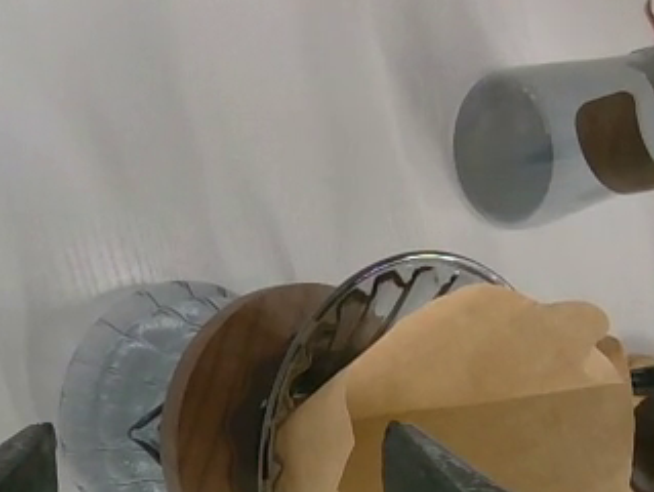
what depth is the surface at (x=19, y=439) at
(Unit: inches) No need to be exact.

5 inches

I want to know how far the surface at (x=349, y=449) is from the camera. (Unit: inches) No need to be exact.

7 inches

The surface at (x=349, y=449) from the surface at (x=595, y=25), distance in inches? No need to be exact.

18 inches

With the surface at (x=35, y=259) as zero, what's the depth of the surface at (x=595, y=25) in inches? No need to be exact.

9 inches

Along the optical axis, what's the offset from the surface at (x=146, y=304) to the surface at (x=560, y=7) in inches? No need to be exact.

8 inches

Estimate, in the real 3D scene, the distance from the surface at (x=560, y=7) to the surface at (x=35, y=259). (Unit: inches) No need to be exact.

15 inches

